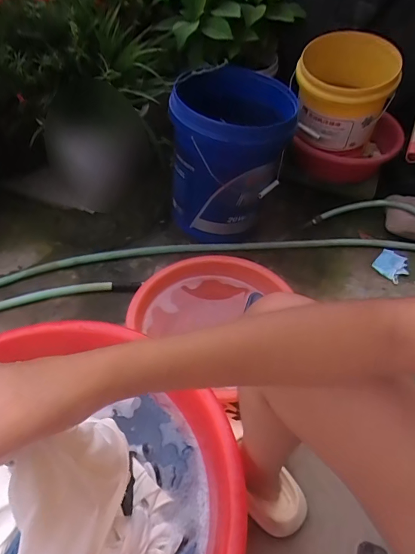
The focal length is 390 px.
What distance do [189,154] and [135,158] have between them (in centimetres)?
22.6

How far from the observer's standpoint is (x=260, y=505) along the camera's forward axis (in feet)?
2.097

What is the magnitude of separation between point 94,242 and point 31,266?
0.178 m

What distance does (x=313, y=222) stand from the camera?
1144mm

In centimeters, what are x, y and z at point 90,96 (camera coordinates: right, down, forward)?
(-30.0, -46.3, 100.0)

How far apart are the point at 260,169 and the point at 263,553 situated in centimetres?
76.9

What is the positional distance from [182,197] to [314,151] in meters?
0.405

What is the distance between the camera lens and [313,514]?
65.1cm

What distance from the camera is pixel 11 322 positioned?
36.46 inches

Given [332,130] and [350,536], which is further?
[332,130]

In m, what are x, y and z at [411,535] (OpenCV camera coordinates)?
(0.193, 0.245, 0.369)

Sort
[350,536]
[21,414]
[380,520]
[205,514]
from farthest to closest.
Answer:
[350,536], [205,514], [380,520], [21,414]

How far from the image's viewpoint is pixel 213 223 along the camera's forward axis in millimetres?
1047

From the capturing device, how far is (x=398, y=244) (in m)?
1.084

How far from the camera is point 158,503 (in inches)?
22.69

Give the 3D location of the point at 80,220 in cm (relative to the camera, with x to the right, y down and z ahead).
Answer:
(-35.8, -15.9, 109.7)

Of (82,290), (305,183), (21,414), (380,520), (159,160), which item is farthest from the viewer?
(305,183)

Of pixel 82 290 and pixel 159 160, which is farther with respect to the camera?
pixel 159 160

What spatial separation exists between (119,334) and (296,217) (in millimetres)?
649

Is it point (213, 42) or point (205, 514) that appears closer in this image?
point (205, 514)

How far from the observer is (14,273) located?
101.4cm

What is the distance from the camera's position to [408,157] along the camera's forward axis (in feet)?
2.998

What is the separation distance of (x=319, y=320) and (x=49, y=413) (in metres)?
0.193
